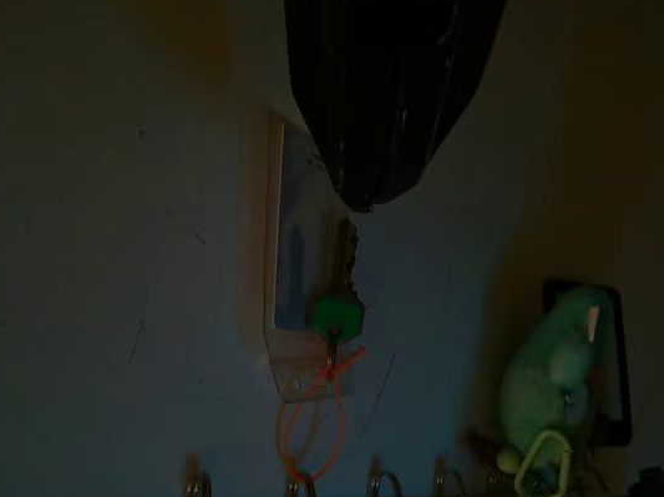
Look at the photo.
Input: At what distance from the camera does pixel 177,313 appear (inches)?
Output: 6.3 in
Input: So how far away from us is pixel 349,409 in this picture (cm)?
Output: 19.9 cm
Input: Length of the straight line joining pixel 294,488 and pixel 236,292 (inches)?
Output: 3.1 in
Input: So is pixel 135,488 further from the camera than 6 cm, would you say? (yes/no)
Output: yes
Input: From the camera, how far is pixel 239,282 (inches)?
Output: 6.8 in
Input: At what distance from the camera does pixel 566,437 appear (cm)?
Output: 21.9 cm
